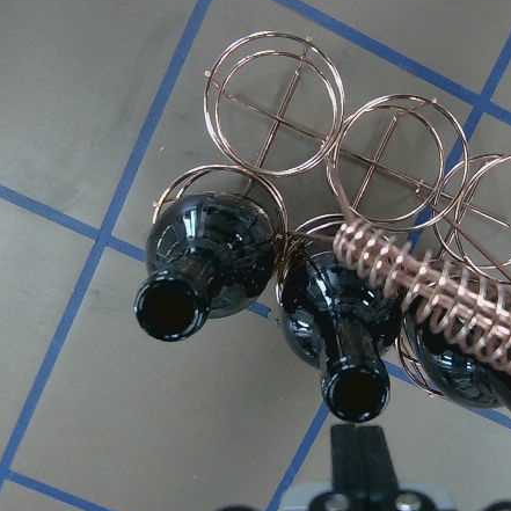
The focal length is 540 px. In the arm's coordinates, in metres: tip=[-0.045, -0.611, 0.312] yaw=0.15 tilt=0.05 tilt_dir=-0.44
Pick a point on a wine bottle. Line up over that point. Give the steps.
Wine bottle: pixel (210, 249)
Where the gripper would land: (346, 413)
Gap right in the image ≈ -0.057 m
Gap up in the image ≈ 0.053 m
Image right, in the arm's axes = (cos(yaw), sin(yaw)) = (cos(0.15), sin(0.15)) = (0.989, 0.149)
Image up, in the arm's axes = (-sin(yaw), cos(yaw)) = (-0.149, 0.989)
Move = gap right · image right + gap up · image up = -0.057 · (0.989, 0.149) + 0.053 · (-0.149, 0.989) = (-0.064, 0.044) m
Goal = tip + move = (-0.045, -0.611) + (-0.064, 0.044) = (-0.109, -0.567) m
Distance to move = √((-0.064)² + 0.044²) = 0.078 m
Already lined up (within 0.02 m)? 0.078 ≥ 0.02, so no
